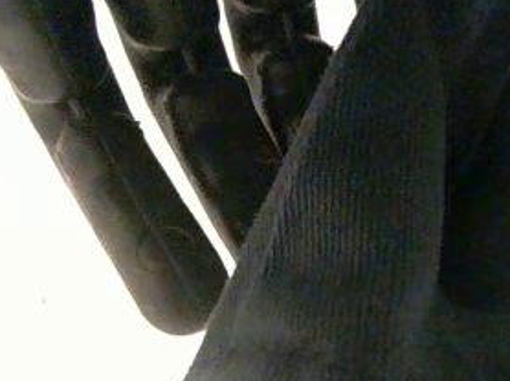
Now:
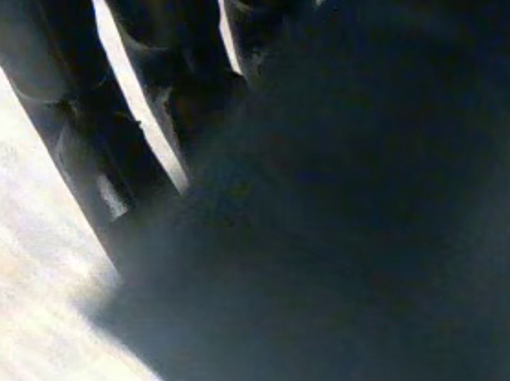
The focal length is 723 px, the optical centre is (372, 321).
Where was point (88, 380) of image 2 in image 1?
out of view
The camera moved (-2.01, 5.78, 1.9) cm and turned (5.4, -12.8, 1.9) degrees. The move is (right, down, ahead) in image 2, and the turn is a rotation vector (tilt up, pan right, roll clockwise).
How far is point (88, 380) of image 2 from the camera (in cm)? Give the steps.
Match in image 1: out of view, so can't triangulate
Depth by eye ≈ 59.9 cm
